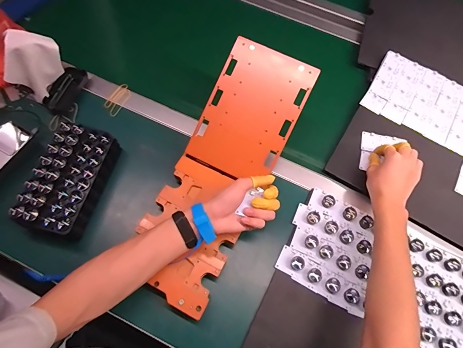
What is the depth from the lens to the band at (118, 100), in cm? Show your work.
Edge pixels: (128, 85), (108, 111)
Actual span across the line of sight ≈ 7.2 cm
Span in the image = √((128 − 108)² + (111 − 85)²) = 33 px
Focal length ≈ 300 px
Distance from the camera = focal length × actual span / span in the image = 300 × 7.2 / 33 = 65.5 cm
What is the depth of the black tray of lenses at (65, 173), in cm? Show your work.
Edge pixels: (89, 127), (40, 232)
Actual span across the line of sight ≈ 20.8 cm
Span in the image = √((89 − 40)² + (232 − 127)²) = 116 px
Distance from the camera = focal length × actual span / span in the image = 300 × 20.8 / 116 = 53.8 cm
